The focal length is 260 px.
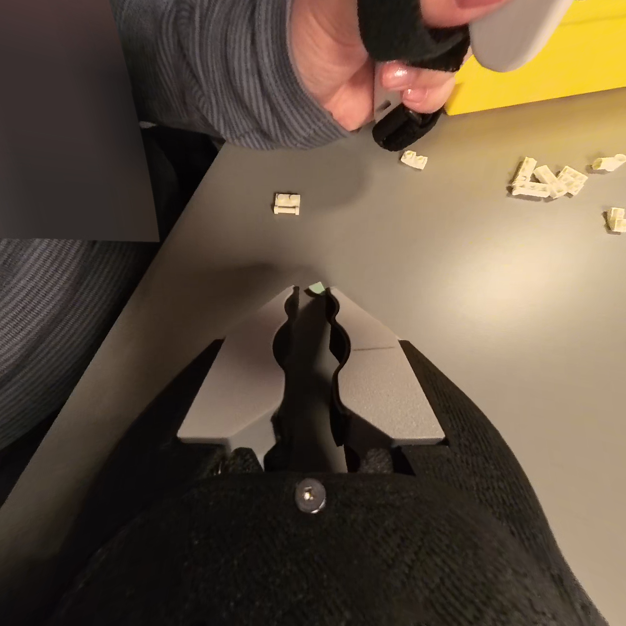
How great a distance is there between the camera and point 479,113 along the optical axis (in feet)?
0.65

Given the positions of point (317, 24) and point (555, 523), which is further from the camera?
point (555, 523)

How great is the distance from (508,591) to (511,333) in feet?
0.47

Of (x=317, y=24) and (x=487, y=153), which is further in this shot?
(x=487, y=153)

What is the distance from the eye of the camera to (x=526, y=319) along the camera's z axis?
0.15m

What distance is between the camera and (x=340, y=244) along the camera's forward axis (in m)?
0.17

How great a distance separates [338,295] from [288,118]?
99mm

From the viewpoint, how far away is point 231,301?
0.506 feet

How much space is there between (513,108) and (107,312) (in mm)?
328

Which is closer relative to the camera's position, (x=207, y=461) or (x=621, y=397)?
(x=207, y=461)

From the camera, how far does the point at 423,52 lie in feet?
0.27

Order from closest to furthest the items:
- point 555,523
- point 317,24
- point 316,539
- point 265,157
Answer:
1. point 316,539
2. point 317,24
3. point 555,523
4. point 265,157

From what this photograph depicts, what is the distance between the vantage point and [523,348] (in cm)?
14.8

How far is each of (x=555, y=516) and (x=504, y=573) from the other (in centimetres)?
13.1

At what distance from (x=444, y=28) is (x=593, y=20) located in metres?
0.16

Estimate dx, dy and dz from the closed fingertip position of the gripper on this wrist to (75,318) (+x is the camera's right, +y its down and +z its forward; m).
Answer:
(-0.146, 0.017, 0.008)

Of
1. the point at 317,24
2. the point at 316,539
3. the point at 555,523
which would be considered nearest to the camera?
the point at 316,539

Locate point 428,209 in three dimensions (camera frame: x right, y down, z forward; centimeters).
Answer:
(7.6, -6.8, 17.4)

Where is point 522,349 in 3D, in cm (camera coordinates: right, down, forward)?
(11.8, 2.1, 14.8)

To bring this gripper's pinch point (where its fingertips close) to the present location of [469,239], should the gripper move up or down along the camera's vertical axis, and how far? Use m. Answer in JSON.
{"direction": "up", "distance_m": 0.034}

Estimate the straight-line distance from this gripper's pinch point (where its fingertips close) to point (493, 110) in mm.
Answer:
203

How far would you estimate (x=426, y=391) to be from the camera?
7.6 cm

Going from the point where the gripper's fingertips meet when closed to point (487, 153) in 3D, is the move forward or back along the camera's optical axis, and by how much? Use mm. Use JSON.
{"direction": "forward", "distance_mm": 35}

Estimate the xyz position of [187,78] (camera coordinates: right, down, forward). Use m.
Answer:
(-0.076, -0.143, 0.160)

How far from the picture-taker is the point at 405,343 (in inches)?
3.70

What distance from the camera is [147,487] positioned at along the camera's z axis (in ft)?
0.18

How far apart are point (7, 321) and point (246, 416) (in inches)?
6.43
